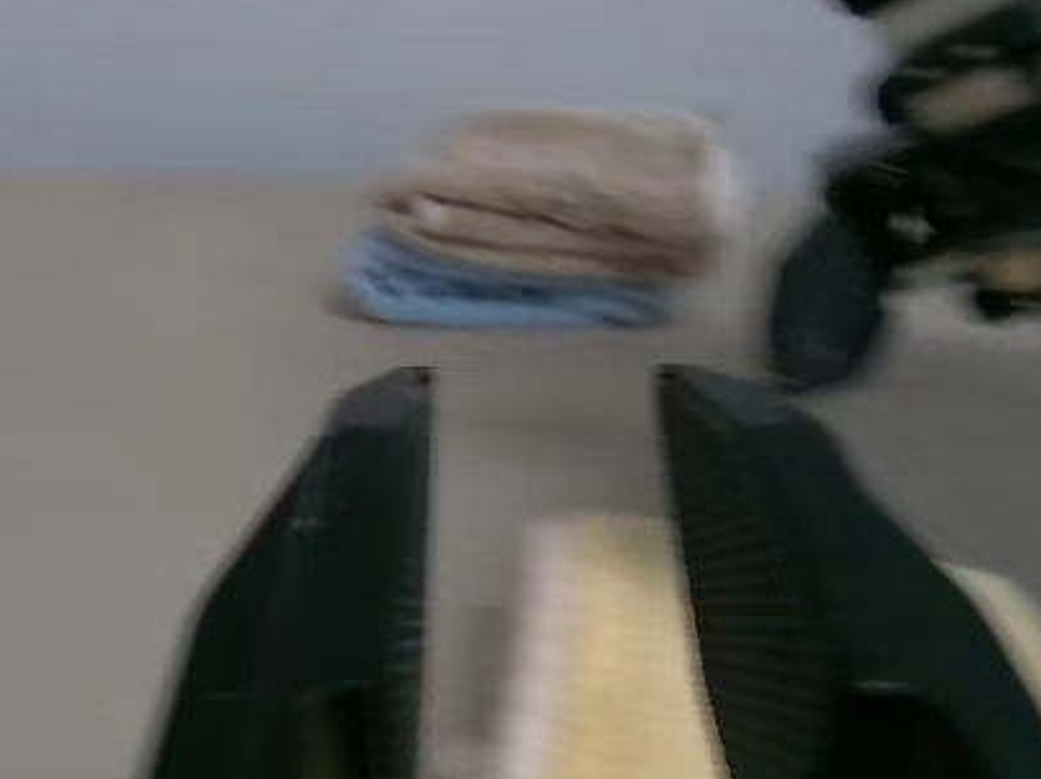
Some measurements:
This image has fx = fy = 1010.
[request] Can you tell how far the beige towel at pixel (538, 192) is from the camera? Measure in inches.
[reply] Depth: 16.3 inches.
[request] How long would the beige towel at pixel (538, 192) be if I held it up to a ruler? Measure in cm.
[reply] My estimate is 13.4 centimetres.
